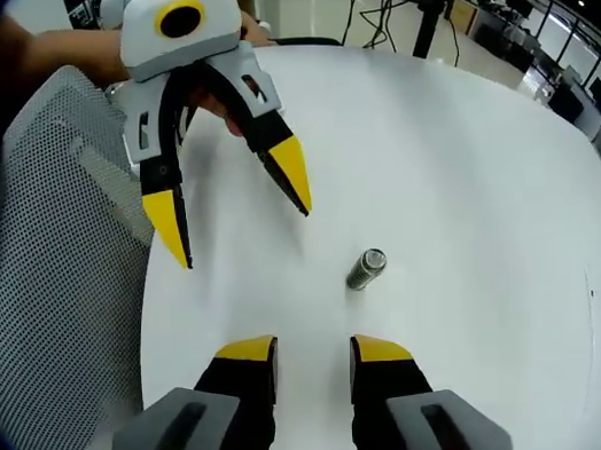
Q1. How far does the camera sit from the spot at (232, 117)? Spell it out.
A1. fifteen centimetres

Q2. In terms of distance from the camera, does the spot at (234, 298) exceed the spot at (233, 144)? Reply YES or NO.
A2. NO

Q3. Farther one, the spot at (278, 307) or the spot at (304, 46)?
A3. the spot at (304, 46)

